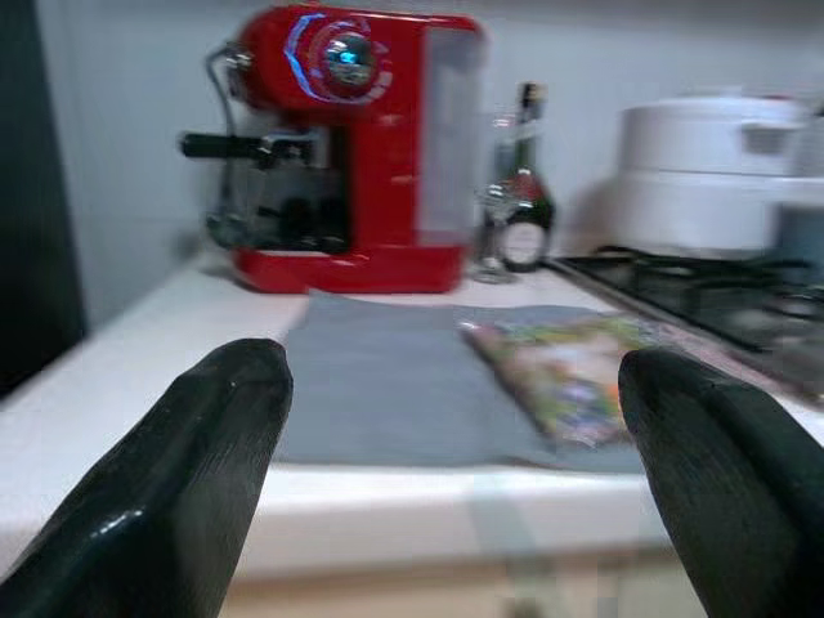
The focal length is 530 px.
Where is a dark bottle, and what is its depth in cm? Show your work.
Location: (524, 238)
Edge pixels: (521, 272), (543, 88)
Size in pixels = sqrt((543 - 521)^2 + (272 - 88)^2) = 185 px
Real size ≈ 23.3 cm
Depth = focal length * real size / size in pixels = 530 * 23.3 / 185 = 66.8 cm
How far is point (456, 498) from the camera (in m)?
0.24
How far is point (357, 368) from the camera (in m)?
0.36
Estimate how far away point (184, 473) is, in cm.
6.1
